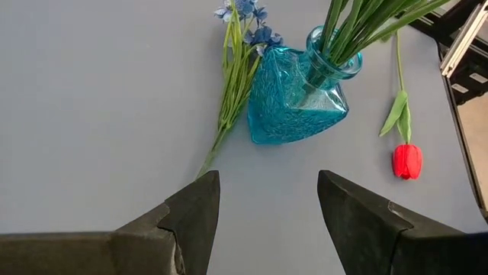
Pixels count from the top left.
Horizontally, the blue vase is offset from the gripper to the right.
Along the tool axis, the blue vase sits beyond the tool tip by 9.8 centimetres.
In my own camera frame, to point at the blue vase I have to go up.
